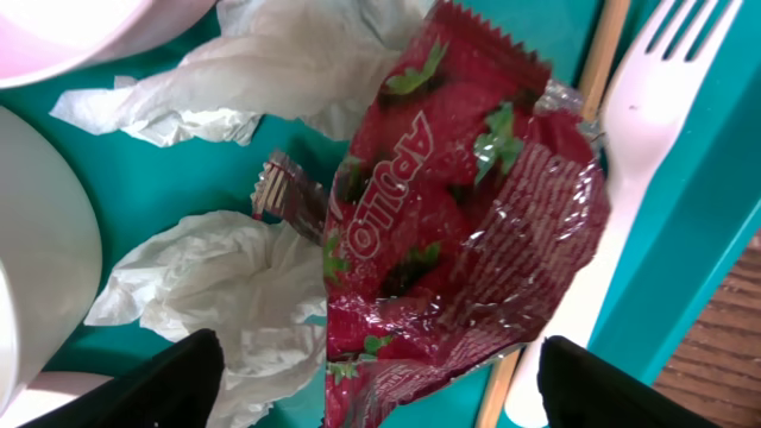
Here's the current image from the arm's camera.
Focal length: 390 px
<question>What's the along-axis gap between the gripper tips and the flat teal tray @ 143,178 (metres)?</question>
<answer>~0.053 metres</answer>
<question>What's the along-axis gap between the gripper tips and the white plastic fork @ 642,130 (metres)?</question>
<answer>~0.042 metres</answer>
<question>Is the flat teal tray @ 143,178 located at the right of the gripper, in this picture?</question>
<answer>no</answer>
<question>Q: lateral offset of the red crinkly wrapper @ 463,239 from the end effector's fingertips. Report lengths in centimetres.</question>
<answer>right by 1.7 centimetres</answer>
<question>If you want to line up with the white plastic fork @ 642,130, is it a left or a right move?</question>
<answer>right</answer>
